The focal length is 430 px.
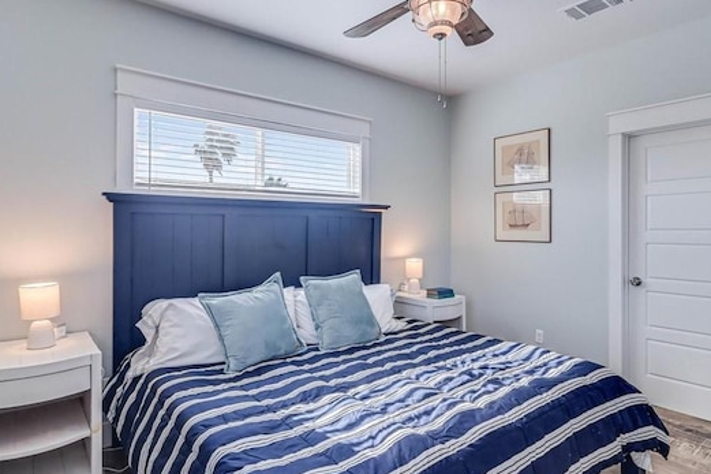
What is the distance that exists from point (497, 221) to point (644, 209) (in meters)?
1.24

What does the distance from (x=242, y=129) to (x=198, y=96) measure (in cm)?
36

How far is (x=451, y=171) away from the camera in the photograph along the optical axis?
457 centimetres

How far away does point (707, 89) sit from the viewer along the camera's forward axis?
9.34ft

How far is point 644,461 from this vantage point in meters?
2.11

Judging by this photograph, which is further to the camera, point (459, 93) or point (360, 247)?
point (459, 93)

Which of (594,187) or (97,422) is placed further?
(594,187)

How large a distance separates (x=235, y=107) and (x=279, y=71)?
1.62ft

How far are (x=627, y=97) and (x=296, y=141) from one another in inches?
102

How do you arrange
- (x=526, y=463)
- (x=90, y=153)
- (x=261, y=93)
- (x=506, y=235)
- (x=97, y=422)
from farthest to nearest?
(x=506, y=235), (x=261, y=93), (x=90, y=153), (x=97, y=422), (x=526, y=463)

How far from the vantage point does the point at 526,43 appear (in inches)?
129

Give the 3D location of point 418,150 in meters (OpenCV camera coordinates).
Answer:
(0.63, -0.86, 4.31)

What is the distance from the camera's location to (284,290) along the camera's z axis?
2.96m

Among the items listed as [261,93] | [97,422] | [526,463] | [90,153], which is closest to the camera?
[526,463]

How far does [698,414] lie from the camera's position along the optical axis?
297 centimetres

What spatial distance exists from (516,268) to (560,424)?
2.36 m

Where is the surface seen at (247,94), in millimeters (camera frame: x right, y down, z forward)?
(-778, -1029, 3212)

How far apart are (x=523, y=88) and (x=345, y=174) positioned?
181cm

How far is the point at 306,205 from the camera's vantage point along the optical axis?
342 cm

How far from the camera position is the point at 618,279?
3260 mm

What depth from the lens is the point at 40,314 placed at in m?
2.25

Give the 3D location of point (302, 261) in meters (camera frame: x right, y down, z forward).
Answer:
(-0.41, 0.19, 3.40)
